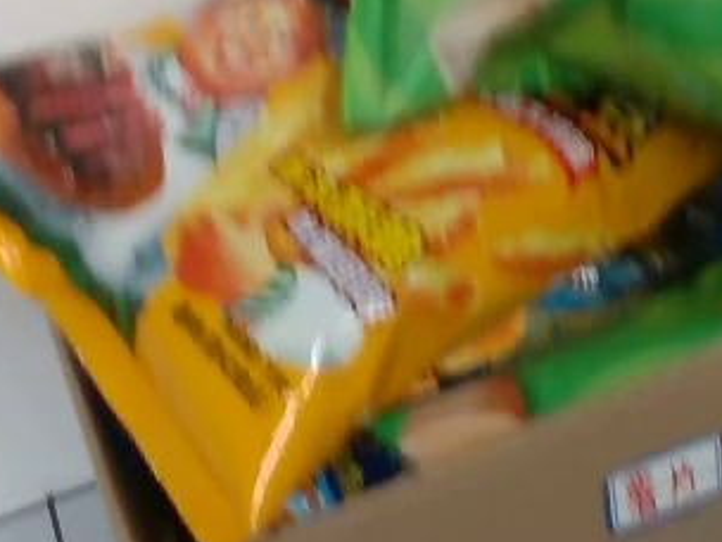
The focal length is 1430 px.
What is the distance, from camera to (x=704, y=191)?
1.493ft

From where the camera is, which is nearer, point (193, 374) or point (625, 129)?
point (193, 374)

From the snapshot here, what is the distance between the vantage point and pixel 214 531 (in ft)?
1.208

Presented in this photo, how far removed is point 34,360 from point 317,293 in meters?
0.237

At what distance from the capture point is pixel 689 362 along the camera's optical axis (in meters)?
0.371

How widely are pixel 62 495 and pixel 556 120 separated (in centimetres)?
30.3

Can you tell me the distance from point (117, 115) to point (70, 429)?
9.09 inches

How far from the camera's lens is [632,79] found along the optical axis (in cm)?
42.7

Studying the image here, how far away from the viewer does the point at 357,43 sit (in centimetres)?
41.7

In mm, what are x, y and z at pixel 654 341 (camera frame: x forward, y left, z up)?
(404, -84, -20)

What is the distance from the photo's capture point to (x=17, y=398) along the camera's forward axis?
0.599 meters

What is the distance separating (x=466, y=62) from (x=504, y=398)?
0.097 metres

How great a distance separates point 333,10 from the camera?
1.443ft

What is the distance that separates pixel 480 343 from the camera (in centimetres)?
42.3

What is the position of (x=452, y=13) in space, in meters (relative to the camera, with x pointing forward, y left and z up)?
(0.411, -0.026, 0.072)

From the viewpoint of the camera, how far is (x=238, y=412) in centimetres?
37.6

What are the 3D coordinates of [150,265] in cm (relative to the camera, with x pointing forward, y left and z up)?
(39.4, 5.6, 0.1)

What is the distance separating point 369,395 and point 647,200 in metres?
0.118

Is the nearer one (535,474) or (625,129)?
(535,474)

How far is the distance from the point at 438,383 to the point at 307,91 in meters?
0.092

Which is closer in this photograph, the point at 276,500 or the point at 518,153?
the point at 276,500
